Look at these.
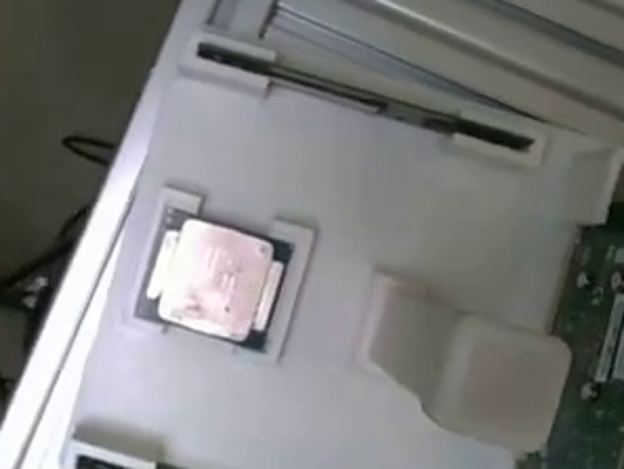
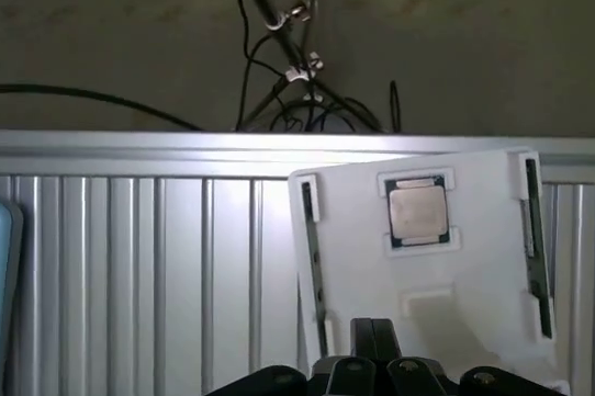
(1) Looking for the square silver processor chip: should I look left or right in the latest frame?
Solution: right
